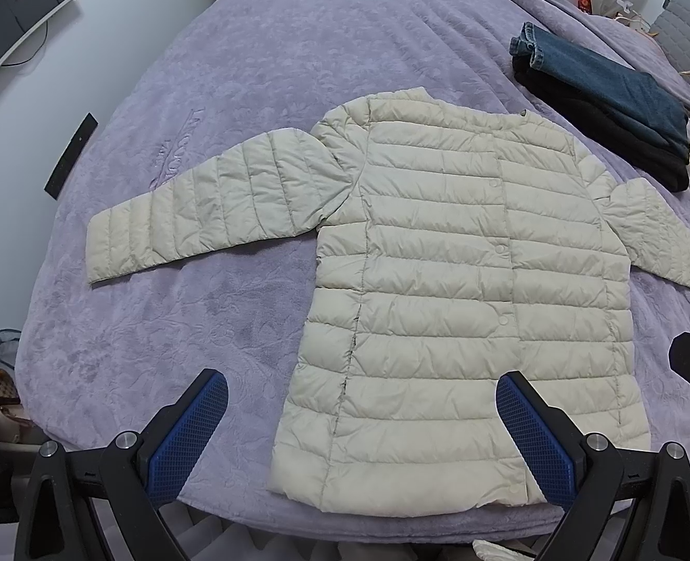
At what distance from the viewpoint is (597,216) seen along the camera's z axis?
0.345 metres

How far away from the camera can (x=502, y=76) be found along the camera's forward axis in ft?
1.586

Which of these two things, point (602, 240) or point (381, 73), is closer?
point (602, 240)

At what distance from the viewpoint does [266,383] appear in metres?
0.319

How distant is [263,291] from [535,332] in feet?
1.005

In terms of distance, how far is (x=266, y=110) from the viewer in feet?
1.542

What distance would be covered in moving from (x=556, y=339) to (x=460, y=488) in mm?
191

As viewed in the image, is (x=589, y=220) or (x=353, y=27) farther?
(x=353, y=27)

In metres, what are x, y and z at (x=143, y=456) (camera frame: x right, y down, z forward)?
(-0.054, 0.046, 0.063)

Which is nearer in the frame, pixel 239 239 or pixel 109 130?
pixel 239 239

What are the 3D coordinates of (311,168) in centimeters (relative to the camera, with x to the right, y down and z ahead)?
(-4.2, -14.0, 38.5)

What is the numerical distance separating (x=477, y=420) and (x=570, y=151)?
43.2 cm

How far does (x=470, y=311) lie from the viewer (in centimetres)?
31.0

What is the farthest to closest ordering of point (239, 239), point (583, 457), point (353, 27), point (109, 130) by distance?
point (353, 27), point (109, 130), point (239, 239), point (583, 457)

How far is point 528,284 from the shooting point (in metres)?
0.315

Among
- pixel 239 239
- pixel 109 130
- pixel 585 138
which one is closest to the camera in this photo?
pixel 239 239

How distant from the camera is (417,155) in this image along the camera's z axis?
0.392m

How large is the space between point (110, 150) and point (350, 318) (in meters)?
0.589

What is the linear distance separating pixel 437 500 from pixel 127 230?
0.514m

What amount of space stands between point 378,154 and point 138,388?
1.419ft

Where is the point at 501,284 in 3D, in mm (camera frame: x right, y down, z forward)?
(169, 4, 318)

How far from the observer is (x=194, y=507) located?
0.873 feet

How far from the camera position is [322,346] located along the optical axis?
306 millimetres
